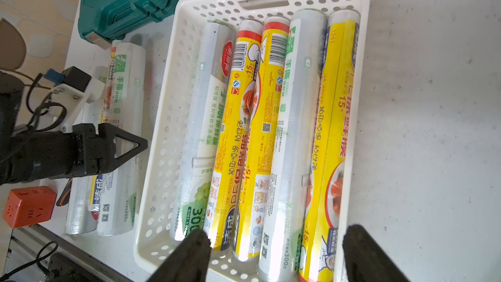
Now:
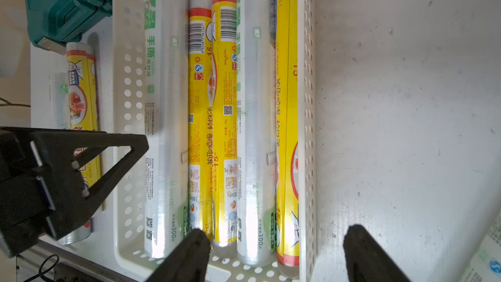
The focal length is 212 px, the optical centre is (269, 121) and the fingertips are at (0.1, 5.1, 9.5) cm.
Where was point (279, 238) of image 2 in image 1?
[304, 260]
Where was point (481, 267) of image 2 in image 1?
out of view
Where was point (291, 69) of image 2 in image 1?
[336, 100]
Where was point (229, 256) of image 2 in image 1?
[247, 272]
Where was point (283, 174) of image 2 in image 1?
[317, 197]
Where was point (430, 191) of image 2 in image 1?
[459, 236]
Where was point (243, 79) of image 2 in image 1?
[289, 102]
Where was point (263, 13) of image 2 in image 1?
[314, 45]
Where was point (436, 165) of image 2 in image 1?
[466, 211]
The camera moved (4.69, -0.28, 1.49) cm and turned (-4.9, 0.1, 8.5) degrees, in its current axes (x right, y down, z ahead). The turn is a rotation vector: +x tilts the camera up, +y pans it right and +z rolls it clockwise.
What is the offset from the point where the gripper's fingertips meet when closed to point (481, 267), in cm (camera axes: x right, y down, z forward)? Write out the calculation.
Match in image 1: out of view, so can't triangulate
Depth by eye ≈ 17.1 cm
Right of the camera ≈ 17.1 cm
Down from the camera ≈ 11.1 cm
Offset = (right, down, depth) - fingertips = (17.1, 11.1, 17.1) - (0.1, 5.1, 9.5) = (17.0, 6.0, 7.6) cm
Between the fingers? no
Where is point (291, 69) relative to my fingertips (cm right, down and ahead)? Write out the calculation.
Match in image 1: (336, 100)
Lens distortion: small
Corrected for the turn = (336, 100) rotated by (4.9, -0.1, -8.5) degrees = (331, 72)
Shift in x = 331 - 291 = 40 px
Pixels from centre = 331 - 269 = 62 px
Depth = (focal length * move right - pixels from centre * move ahead) / shift = (212 * 4.69 - 62 * 1.49) / 40 = (994.28 - 92.38) / 40 = 901.9 / 40 = 22.5 cm
Right of the camera ≈ 2.3 cm
Down from the camera ≈ -5.2 cm
Offset = (right, down, depth) - fingertips = (2.3, -5.2, 22.5) - (0.1, 5.1, 9.5) = (2.2, -10.3, 13.0) cm
Between the fingers? no
